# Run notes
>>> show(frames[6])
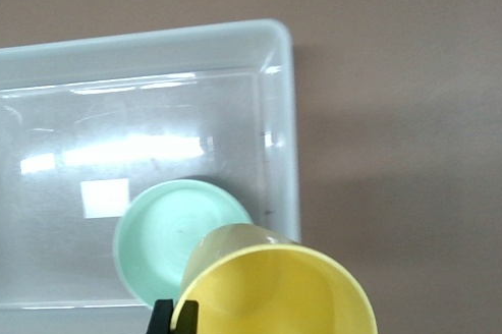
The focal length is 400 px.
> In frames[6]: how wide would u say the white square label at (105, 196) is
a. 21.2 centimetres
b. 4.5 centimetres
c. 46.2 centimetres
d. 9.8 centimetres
b
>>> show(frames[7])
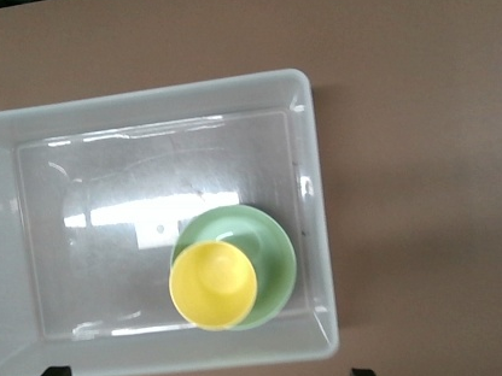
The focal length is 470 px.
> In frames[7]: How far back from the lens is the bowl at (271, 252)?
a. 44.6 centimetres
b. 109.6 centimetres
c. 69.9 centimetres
a
